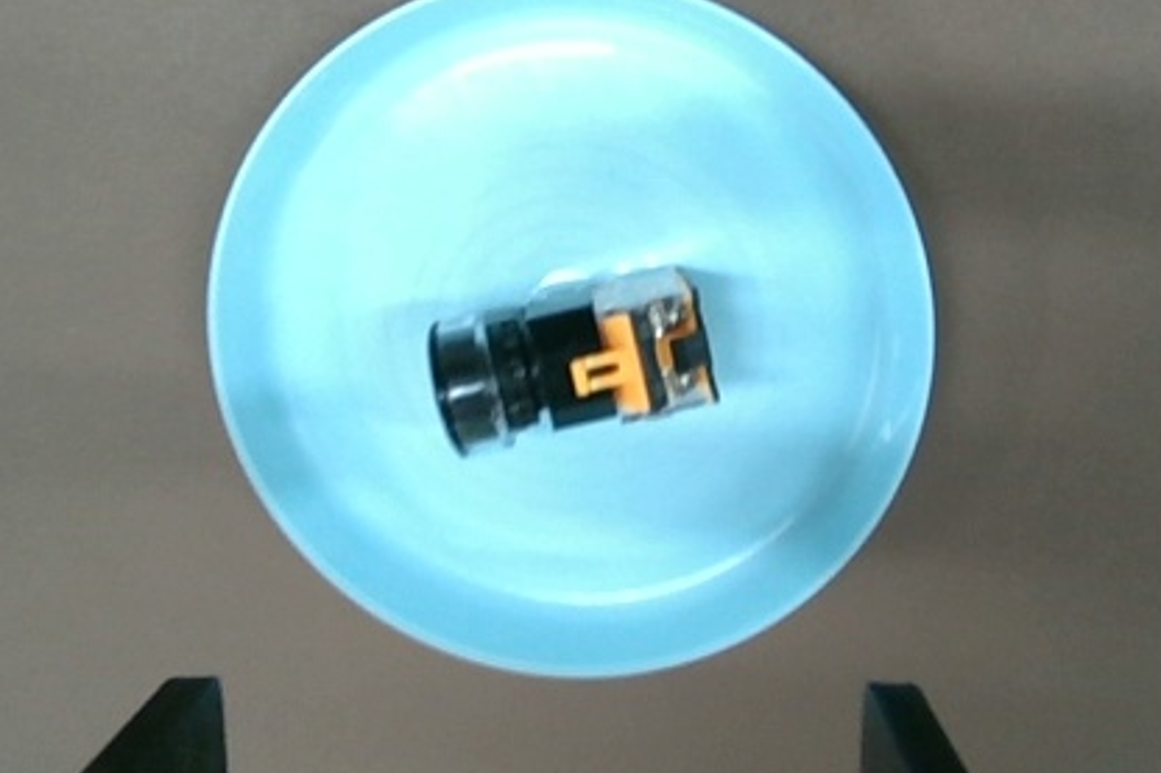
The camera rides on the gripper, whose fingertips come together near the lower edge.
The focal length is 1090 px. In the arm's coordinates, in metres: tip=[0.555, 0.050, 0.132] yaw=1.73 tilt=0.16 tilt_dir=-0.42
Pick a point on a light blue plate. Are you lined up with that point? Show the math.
Light blue plate: pixel (531, 126)
Going straight down, the gripper lands at: (615, 452)
Error right in the image ≈ -0.019 m
Error up in the image ≈ 0.088 m
Image right, in the arm's axes = (cos(yaw), sin(yaw)) = (cos(1.73), sin(1.73)) = (-0.159, 0.987)
Image up, in the arm's axes = (-sin(yaw), cos(yaw)) = (-0.987, -0.159)
Move = error right * image right + error up * image up = -0.019 * (-0.159, 0.987) + 0.088 * (-0.987, -0.159) = (-0.084, -0.033) m
Target = tip + move = (0.555, 0.050) + (-0.084, -0.033) = (0.471, 0.017) m
Distance to move = sqrt((-0.084)^2 + (-0.033)^2) = 0.090 m
Lined up (within 0.02 m)? 0.090 >= 0.02, so no
